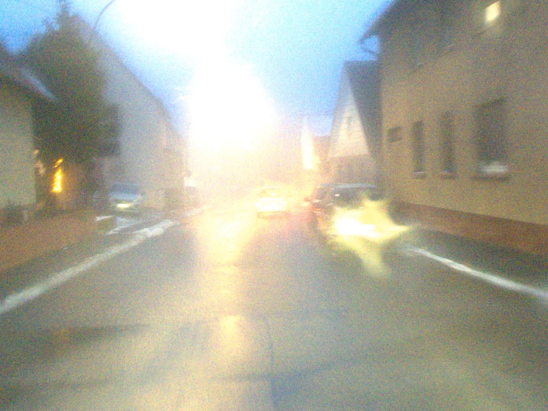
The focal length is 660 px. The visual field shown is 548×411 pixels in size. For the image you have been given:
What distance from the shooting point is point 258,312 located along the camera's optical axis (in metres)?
8.22

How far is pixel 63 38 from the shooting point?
19838mm

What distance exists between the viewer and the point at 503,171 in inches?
549

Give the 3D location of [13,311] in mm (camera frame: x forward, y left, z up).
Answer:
(9191, 3617, -1402)

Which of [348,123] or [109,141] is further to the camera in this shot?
[348,123]

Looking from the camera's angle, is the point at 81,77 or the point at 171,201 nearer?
the point at 81,77

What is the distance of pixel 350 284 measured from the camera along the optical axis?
10.2 m

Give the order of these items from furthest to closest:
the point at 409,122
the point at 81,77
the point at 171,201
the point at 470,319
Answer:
the point at 171,201 → the point at 409,122 → the point at 81,77 → the point at 470,319

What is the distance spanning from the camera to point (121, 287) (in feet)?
35.9

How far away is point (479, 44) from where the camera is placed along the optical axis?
47.3 feet

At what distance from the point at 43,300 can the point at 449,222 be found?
10.8 m

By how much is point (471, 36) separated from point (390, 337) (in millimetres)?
10034

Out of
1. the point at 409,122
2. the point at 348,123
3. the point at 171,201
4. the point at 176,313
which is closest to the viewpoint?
the point at 176,313

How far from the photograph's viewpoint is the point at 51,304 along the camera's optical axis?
9378 millimetres

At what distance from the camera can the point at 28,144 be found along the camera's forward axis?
56.9 ft

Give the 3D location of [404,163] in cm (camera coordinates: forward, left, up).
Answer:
(2135, -425, 129)

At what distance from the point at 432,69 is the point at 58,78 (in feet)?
34.6

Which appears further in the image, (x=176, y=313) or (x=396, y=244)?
(x=396, y=244)

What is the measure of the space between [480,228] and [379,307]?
292 inches

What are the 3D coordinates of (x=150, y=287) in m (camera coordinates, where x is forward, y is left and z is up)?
(10.90, 2.03, -1.28)

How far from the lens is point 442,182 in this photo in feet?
57.6

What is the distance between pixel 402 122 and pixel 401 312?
46.2 feet

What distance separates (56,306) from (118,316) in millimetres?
1484
